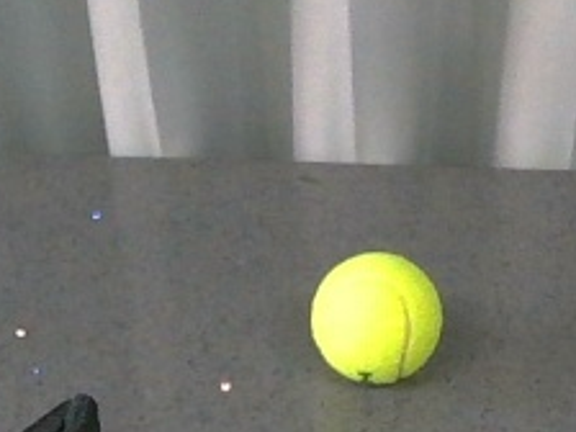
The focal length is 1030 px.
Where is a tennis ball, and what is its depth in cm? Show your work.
Location: (379, 315)
Endpoints: (376, 253), (376, 384)
Span in pixels = 384 − 253 = 131 px
Actual span ≈ 6.6 cm
Depth = focal length × actual span / span in pixels = 1030 × 6.6 / 131 = 51.9 cm
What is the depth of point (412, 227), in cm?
67.5
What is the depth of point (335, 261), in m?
0.635
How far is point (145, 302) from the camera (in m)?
0.588
